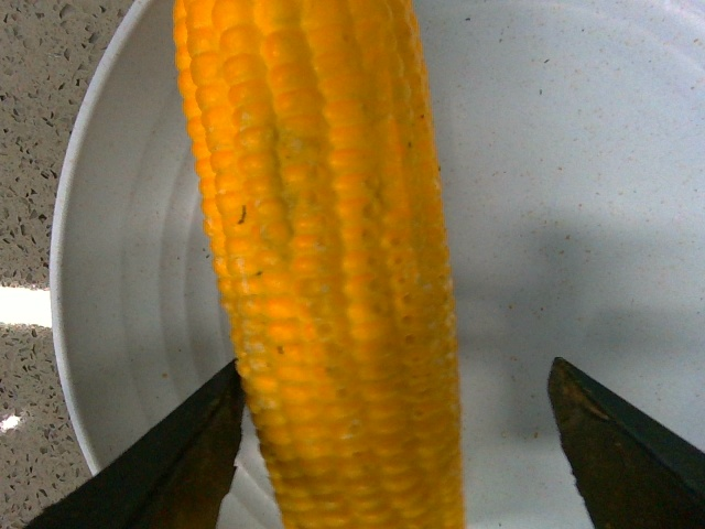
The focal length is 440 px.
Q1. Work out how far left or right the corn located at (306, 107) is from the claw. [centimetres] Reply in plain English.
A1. In the left-right direction, the corn located at (306, 107) is displaced from the claw by 1.5 cm to the left.

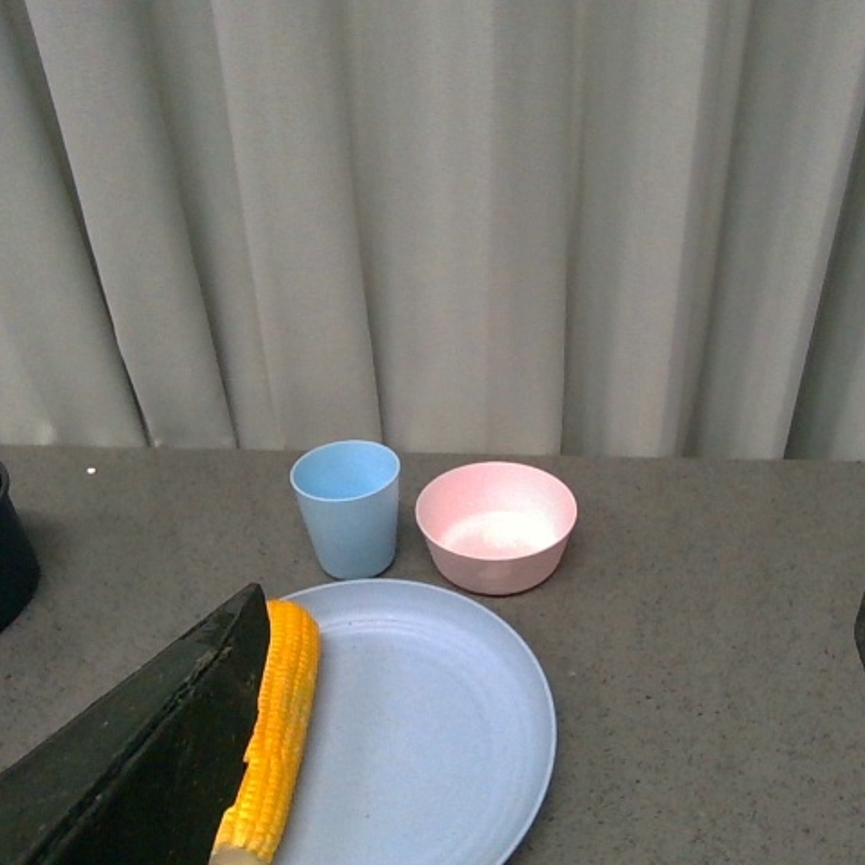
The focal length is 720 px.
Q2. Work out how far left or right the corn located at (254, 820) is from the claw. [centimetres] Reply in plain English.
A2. In the left-right direction, the corn located at (254, 820) is displaced from the claw by 11.9 cm to the left.

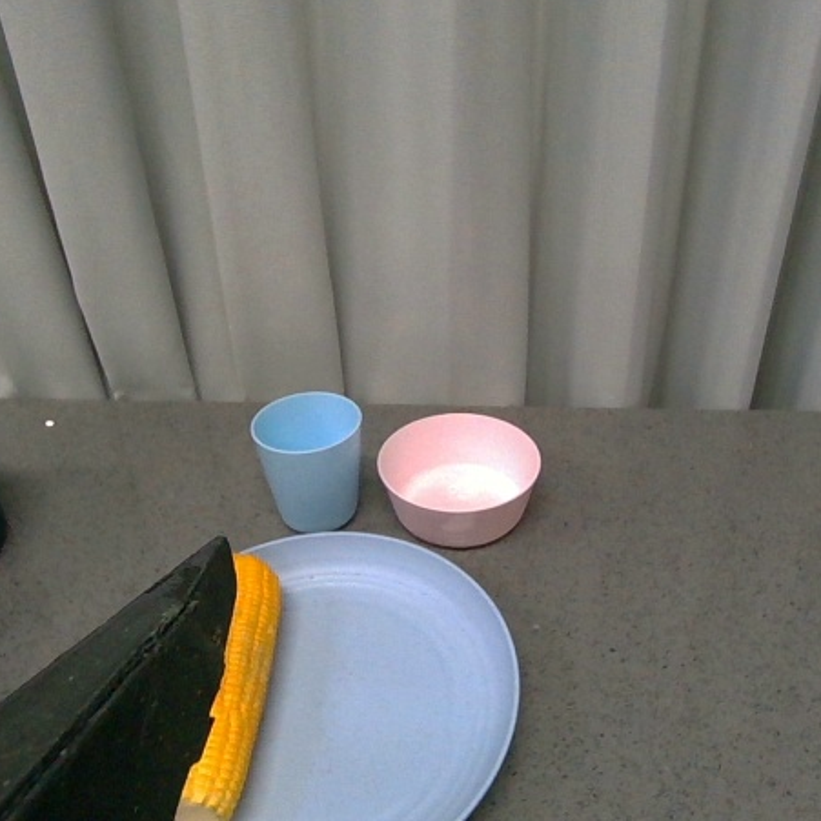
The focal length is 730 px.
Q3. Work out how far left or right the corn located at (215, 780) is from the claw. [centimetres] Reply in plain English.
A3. In the left-right direction, the corn located at (215, 780) is displaced from the claw by 12.0 cm to the left.

